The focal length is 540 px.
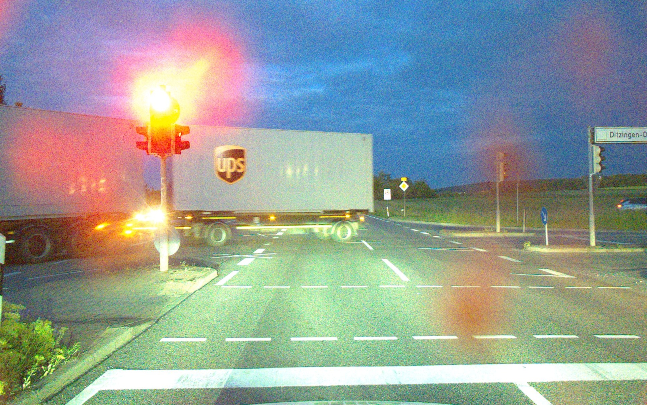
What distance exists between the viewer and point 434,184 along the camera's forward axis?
150 feet

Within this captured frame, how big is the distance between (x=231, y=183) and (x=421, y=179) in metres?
29.1

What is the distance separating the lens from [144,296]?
8.37 metres

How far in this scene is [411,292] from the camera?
9276 millimetres

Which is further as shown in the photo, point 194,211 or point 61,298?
point 194,211

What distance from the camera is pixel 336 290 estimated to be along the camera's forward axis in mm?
9425

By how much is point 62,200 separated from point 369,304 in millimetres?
10720

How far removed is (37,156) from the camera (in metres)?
14.6

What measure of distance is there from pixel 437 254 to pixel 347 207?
5.31 m

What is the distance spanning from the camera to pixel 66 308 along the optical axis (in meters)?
7.74

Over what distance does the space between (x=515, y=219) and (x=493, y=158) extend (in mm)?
9100

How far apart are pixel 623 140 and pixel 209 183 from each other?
13825 mm

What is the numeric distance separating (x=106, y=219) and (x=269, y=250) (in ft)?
17.1

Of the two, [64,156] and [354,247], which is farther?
[354,247]

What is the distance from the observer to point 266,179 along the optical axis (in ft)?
63.4

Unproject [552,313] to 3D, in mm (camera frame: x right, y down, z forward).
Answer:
(3102, 1506, 7547)

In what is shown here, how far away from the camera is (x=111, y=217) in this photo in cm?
1714

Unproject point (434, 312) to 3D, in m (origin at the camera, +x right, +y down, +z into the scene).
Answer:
(1.46, 1.49, 7.52)

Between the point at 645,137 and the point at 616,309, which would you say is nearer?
the point at 616,309

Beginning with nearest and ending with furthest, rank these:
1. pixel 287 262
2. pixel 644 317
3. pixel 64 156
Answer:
pixel 644 317, pixel 287 262, pixel 64 156

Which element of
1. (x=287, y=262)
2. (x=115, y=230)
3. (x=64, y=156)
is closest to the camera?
(x=287, y=262)

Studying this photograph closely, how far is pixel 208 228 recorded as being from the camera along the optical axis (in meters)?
19.2

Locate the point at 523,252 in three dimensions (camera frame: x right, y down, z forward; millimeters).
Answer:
(5986, 1572, 16747)
